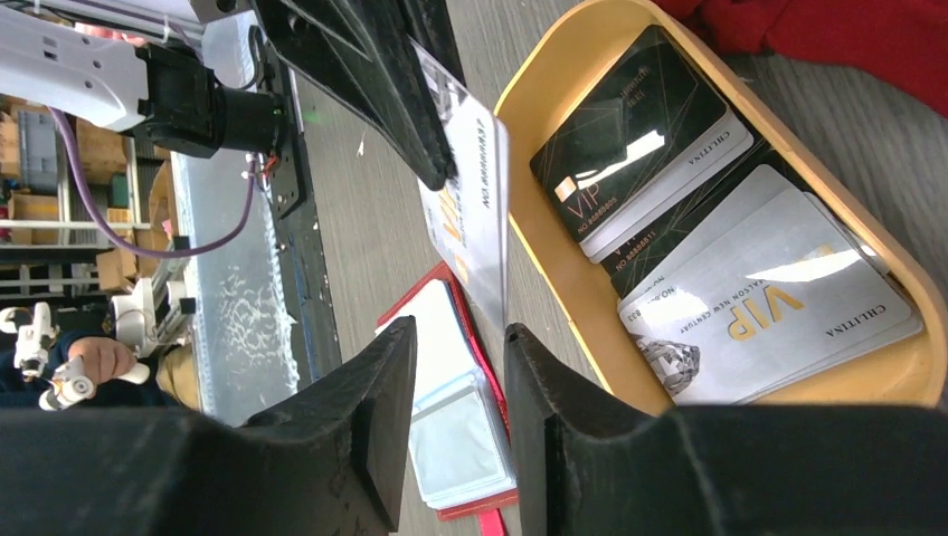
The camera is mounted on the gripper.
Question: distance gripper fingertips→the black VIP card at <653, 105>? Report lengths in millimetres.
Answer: Around 131 millimetres, I'd say.

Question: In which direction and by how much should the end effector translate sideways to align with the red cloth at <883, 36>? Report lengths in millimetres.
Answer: 133 millimetres right.

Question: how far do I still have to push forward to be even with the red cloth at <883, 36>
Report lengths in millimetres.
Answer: Approximately 71 millimetres.

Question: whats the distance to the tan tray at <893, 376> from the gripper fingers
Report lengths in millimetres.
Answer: approx 141 millimetres

